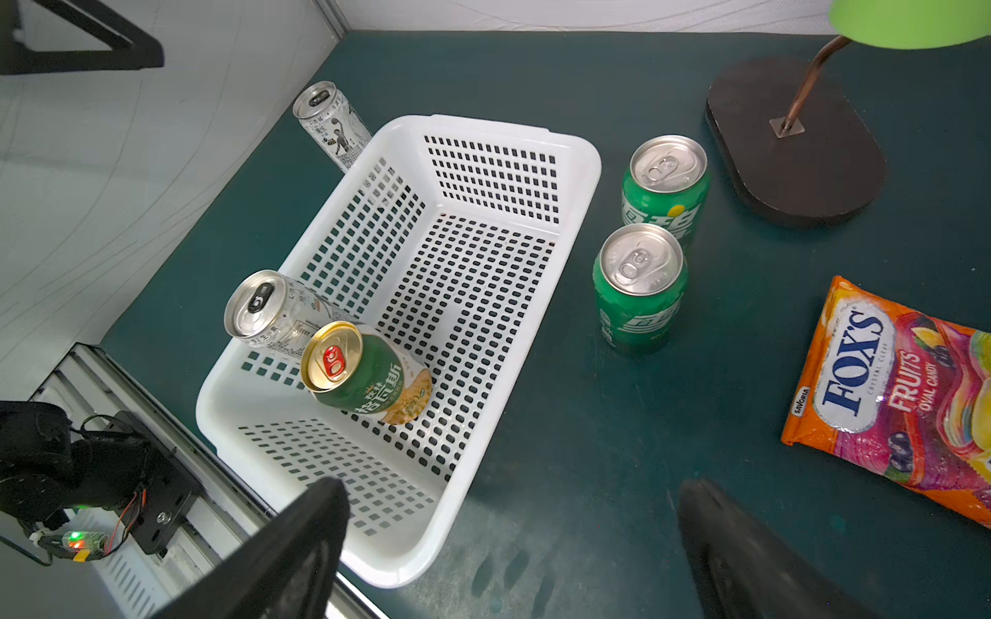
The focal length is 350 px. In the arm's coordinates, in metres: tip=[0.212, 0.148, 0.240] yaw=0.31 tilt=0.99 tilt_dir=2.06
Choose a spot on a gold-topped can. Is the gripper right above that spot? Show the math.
Gold-topped can: at (363, 377)
Going straight down, the gripper lands at: (574, 507)
Gap right in the image ~ -0.143 m
Gap up in the image ~ 0.078 m
Image right, in the arm's axes = (cos(yaw), sin(yaw)) = (cos(0.31), sin(0.31)) = (0.952, 0.305)
Image up, in the arm's axes = (-sin(yaw), cos(yaw)) = (-0.305, 0.952)
Move = gap right * image right + gap up * image up = -0.143 * (0.952, 0.305) + 0.078 * (-0.305, 0.952) = (-0.160, 0.031) m
New position = tip + move = (0.212, 0.148) + (-0.160, 0.031) = (0.052, 0.179) m
Distance to move = sqrt((-0.160)**2 + 0.031**2) = 0.163 m
Lined up (within 0.02 m)? 0.163 >= 0.02, so no
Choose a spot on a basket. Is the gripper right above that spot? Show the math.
Basket: at (435, 243)
Going straight down, the gripper lands at: (574, 507)
Gap right in the image ~ -0.153 m
Gap up in the image ~ 0.278 m
Image right, in the arm's axes = (cos(yaw), sin(yaw)) = (cos(0.31), sin(0.31)) = (0.952, 0.305)
Image up, in the arm's axes = (-sin(yaw), cos(yaw)) = (-0.305, 0.952)
Move = gap right * image right + gap up * image up = -0.153 * (0.952, 0.305) + 0.278 * (-0.305, 0.952) = (-0.230, 0.218) m
New position = tip + move = (0.212, 0.148) + (-0.230, 0.218) = (-0.018, 0.366) m
Distance to move = sqrt((-0.230)**2 + 0.218**2) = 0.317 m
Lined up (within 0.02 m)? 0.317 >= 0.02, so no
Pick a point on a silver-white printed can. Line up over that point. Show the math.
Silver-white printed can: at (321, 108)
Going straight down, the gripper lands at: (574, 507)
Gap right in the image ~ -0.237 m
Gap up in the image ~ 0.362 m
Image right, in the arm's axes = (cos(yaw), sin(yaw)) = (cos(0.31), sin(0.31)) = (0.952, 0.305)
Image up, in the arm's axes = (-sin(yaw), cos(yaw)) = (-0.305, 0.952)
Move = gap right * image right + gap up * image up = -0.237 * (0.952, 0.305) + 0.362 * (-0.305, 0.952) = (-0.336, 0.272) m
New position = tip + move = (0.212, 0.148) + (-0.336, 0.272) = (-0.124, 0.420) m
Distance to move = sqrt((-0.336)**2 + 0.272**2) = 0.432 m
Lined up before the move (within 0.02 m)? 0.432 >= 0.02, so no
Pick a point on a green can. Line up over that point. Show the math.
Green can: at (641, 269)
Going straight down, the gripper lands at: (574, 507)
Gap right in the image ~ 0.068 m
Gap up in the image ~ 0.138 m
Image right, in the arm's axes = (cos(yaw), sin(yaw)) = (cos(0.31), sin(0.31)) = (0.952, 0.305)
Image up, in the arm's axes = (-sin(yaw), cos(yaw)) = (-0.305, 0.952)
Move = gap right * image right + gap up * image up = 0.068 * (0.952, 0.305) + 0.138 * (-0.305, 0.952) = (0.023, 0.152) m
New position = tip + move = (0.212, 0.148) + (0.023, 0.152) = (0.235, 0.300) m
Distance to move = sqrt(0.023**2 + 0.152**2) = 0.154 m
Lined up before the move (within 0.02 m)? 0.154 >= 0.02, so no
